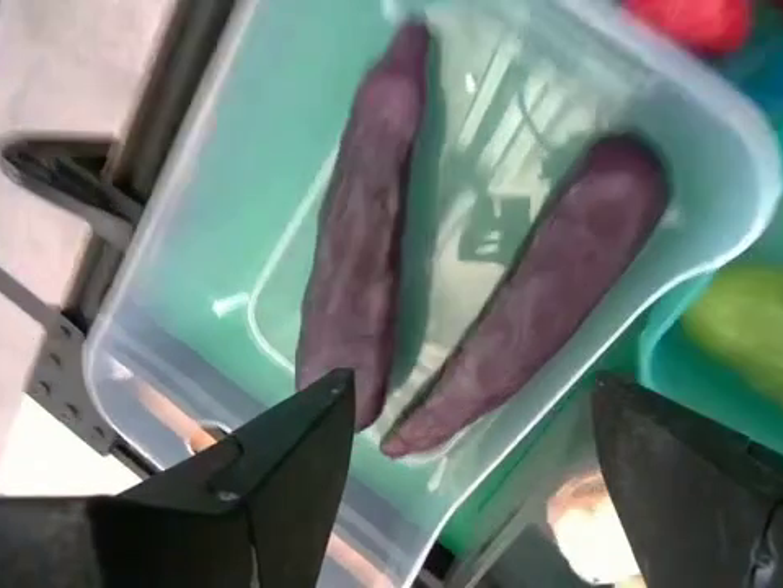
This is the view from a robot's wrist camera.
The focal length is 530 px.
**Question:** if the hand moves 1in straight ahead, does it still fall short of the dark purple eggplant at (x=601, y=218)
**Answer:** yes

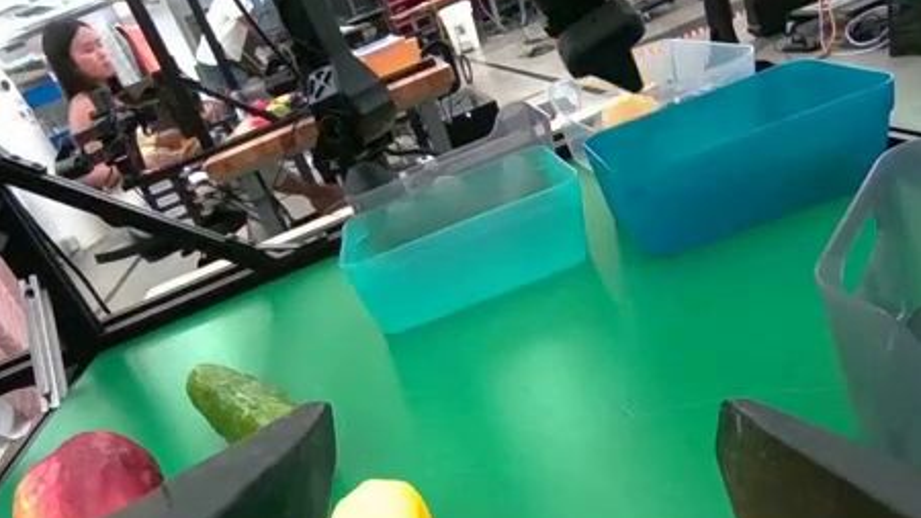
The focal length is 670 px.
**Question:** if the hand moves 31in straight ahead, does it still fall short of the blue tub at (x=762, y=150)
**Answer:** no

